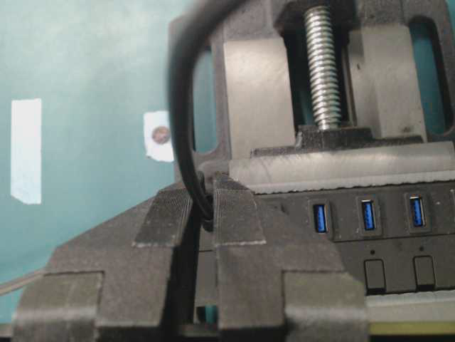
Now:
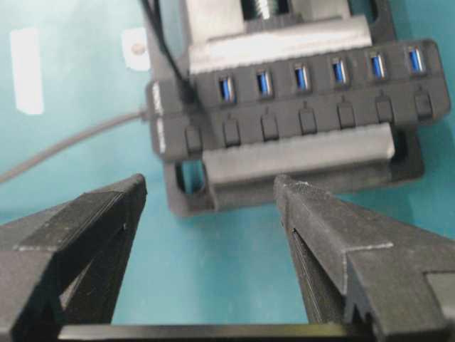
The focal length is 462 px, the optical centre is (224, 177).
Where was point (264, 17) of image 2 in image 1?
[324, 127]
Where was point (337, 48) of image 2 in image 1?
[415, 178]
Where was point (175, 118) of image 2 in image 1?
[205, 253]
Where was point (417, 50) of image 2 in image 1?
out of view
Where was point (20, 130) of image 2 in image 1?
[12, 223]
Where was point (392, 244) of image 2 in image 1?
on the gripper
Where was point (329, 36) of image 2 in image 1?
[406, 163]
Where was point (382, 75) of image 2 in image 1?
out of view
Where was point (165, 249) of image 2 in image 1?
out of view
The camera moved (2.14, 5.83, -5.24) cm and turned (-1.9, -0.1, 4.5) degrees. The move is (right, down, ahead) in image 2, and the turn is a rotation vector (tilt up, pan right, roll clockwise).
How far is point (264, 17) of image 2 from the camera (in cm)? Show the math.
Same point in image 1: (324, 127)
Lens distortion: small
Without the rotation = (324, 127) rotated by (1.9, 0.1, -4.5) degrees = (320, 104)
Disparity in y = 104 - 17 = 87 px
Pixels from centre = 104 - 177 = -73 px
Depth = (focal length × move down - pixels from centre × move ahead) / disparity = (462 × 5.83 - (-73) × (-5.24)) / 87 = (2693.46 - 382.52) / 87 = 2310.94 / 87 = 26.6 cm
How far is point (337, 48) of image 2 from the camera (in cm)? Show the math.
Same point in image 1: (415, 178)
Lens distortion: small
Without the rotation = (415, 178) rotated by (1.9, 0.1, -4.5) degrees = (415, 148)
Disparity in y = 148 - 48 = 100 px
Pixels from centre = 148 - 177 = -29 px
Depth = (focal length × move down - pixels from centre × move ahead) / disparity = (462 × 5.83 - (-29) × (-5.24)) / 100 = (2693.46 - 151.96) / 100 = 2541.5 / 100 = 25.4 cm
